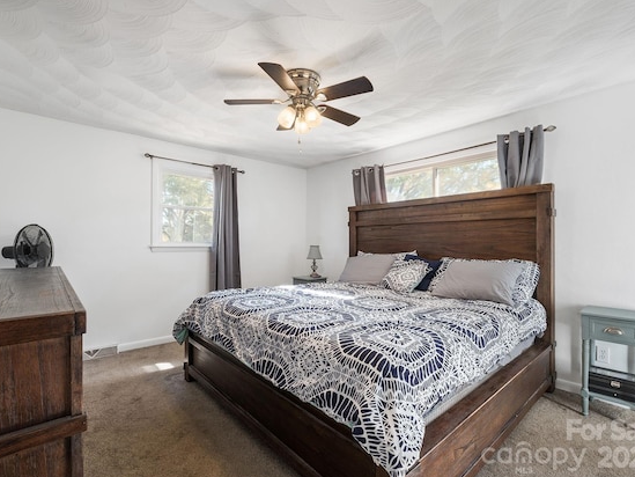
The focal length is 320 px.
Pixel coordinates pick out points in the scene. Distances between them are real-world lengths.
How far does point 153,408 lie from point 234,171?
2.81 meters

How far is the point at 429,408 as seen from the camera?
4.53 ft

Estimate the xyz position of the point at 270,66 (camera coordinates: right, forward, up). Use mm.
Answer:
(-261, 1762, 943)

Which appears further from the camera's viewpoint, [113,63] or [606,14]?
[113,63]

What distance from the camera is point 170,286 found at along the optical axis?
3817 mm

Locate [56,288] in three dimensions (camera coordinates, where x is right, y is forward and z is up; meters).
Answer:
(-0.87, 1.06, -0.17)

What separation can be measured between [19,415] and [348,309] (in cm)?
173

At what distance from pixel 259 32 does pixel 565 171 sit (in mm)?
2617

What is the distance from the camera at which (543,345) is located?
8.31 ft

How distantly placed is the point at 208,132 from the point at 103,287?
198cm

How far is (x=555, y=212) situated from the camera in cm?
268

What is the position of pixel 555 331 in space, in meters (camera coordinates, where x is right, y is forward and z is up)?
(2.00, 2.70, -0.78)

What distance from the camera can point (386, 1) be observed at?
1603mm

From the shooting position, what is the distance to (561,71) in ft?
7.39

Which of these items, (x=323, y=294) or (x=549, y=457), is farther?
(x=323, y=294)

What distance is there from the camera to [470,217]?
308cm

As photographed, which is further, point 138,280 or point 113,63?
point 138,280

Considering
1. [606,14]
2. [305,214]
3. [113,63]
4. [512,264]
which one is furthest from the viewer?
[305,214]

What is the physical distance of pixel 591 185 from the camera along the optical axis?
2.56 m

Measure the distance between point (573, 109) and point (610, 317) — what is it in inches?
65.7

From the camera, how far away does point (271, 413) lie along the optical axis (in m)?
1.83

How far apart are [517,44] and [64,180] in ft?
13.0

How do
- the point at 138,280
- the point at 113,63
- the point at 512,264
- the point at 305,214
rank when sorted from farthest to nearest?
1. the point at 305,214
2. the point at 138,280
3. the point at 512,264
4. the point at 113,63
